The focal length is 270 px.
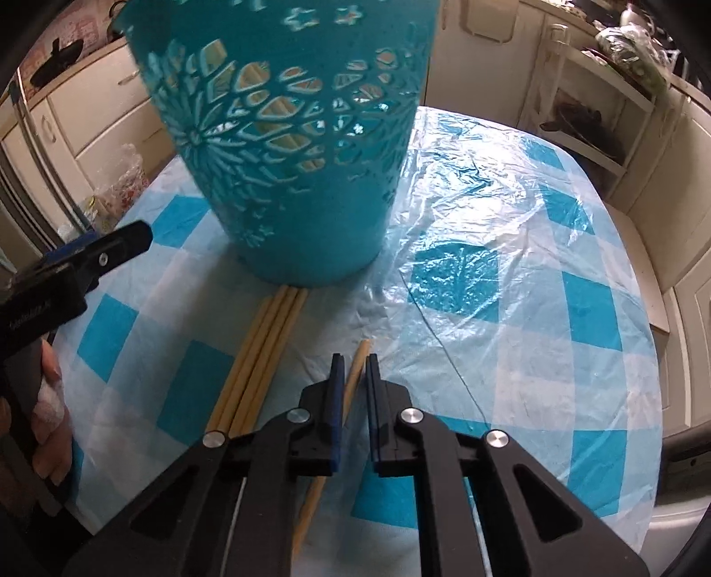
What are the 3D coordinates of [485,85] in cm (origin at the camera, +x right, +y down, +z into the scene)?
(46.3, -75.8, 67.7)

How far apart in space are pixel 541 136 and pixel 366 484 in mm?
880

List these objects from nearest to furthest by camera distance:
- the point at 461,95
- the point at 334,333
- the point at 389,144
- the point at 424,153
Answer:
1. the point at 389,144
2. the point at 334,333
3. the point at 424,153
4. the point at 461,95

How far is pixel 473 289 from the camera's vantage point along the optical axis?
15.4 cm

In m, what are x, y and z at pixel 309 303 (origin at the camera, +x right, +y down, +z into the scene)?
(-0.026, 0.004, 0.149)

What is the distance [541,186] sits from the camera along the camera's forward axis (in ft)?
0.70

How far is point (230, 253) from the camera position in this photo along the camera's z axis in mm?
169

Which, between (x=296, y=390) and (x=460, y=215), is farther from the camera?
(x=460, y=215)

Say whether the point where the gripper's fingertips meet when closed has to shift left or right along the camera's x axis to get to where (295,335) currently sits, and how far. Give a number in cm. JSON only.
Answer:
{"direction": "left", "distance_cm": 3.3}

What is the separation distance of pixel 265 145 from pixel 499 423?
0.15 m

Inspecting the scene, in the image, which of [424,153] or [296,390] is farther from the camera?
[424,153]

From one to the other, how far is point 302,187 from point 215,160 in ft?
0.11

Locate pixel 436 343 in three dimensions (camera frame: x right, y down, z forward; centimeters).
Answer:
(4.1, 2.4, 13.7)

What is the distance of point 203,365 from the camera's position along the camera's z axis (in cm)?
12.9

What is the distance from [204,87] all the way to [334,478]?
152 millimetres

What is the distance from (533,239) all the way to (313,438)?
20.2 centimetres

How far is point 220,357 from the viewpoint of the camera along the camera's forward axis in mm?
132

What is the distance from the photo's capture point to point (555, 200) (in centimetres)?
20.3

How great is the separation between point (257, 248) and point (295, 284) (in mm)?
33

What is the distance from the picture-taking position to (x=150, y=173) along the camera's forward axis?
2.969ft

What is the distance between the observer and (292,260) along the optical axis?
131 millimetres

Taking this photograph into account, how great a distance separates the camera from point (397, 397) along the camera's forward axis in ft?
0.30

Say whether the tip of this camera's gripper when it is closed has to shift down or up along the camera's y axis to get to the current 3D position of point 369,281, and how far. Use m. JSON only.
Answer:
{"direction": "up", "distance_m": 0.045}

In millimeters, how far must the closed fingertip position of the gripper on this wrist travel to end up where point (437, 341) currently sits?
44

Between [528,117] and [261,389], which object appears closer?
[261,389]

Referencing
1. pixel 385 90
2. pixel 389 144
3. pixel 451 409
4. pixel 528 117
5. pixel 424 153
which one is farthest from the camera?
pixel 528 117

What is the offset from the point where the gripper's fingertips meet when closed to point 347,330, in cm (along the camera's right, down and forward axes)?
(-0.6, -1.9, 1.2)
